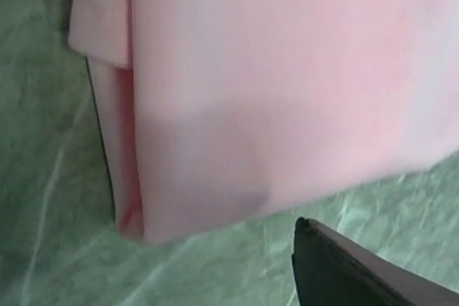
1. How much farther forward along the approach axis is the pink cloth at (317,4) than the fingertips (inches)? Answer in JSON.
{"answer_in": 2.5}
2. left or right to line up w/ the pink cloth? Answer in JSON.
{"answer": "right"}
